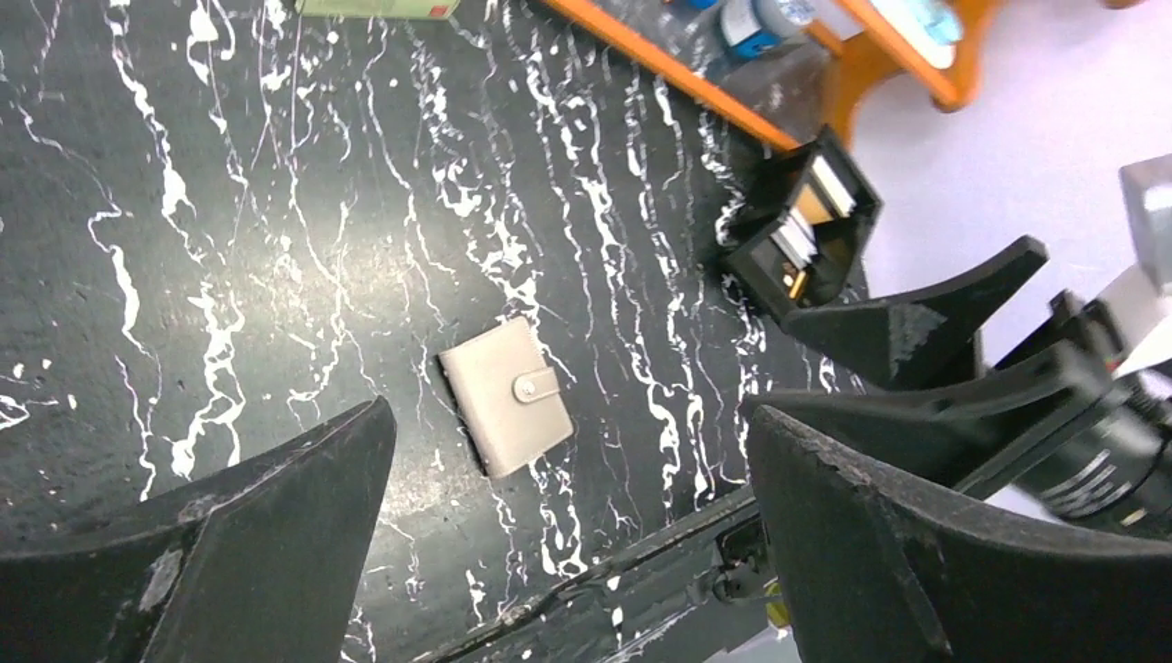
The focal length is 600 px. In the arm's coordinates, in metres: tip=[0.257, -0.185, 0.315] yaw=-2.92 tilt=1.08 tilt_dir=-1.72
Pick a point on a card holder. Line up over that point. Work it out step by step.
Card holder: at (502, 379)
Spot straight below the gripper: (318, 395)
Gap right in the image ≈ 0.129 m
Gap up in the image ≈ 0.012 m
Image right, in the arm's axes = (cos(yaw), sin(yaw)) = (cos(-2.92), sin(-2.92)) = (-0.976, -0.220)
Image up, in the arm's axes = (-sin(yaw), cos(yaw)) = (0.220, -0.976)
Move = gap right × image right + gap up × image up = 0.129 × (-0.976, -0.220) + 0.012 × (0.220, -0.976) = (-0.123, -0.040) m
Target = tip + move = (0.257, -0.185) + (-0.123, -0.040) = (0.134, -0.225) m
Length of the move = √((-0.123)² + (-0.040)²) = 0.129 m
Already lined up (within 0.02 m)? 0.129 ≥ 0.02, so no
